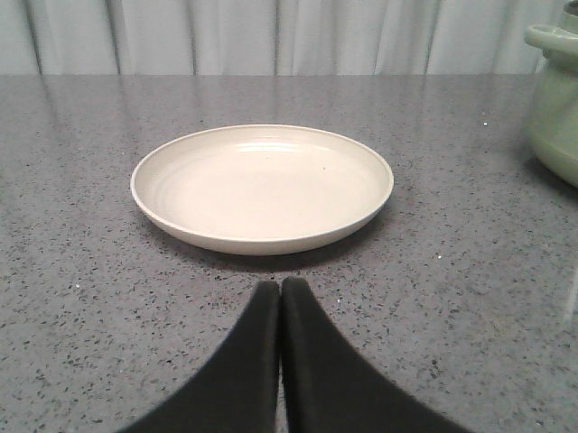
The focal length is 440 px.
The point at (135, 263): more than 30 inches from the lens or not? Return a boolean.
false
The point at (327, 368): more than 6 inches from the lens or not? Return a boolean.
false
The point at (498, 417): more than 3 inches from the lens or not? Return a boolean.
true
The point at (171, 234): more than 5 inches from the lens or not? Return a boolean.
true
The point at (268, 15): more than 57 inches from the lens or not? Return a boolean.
false
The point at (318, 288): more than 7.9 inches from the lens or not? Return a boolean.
true
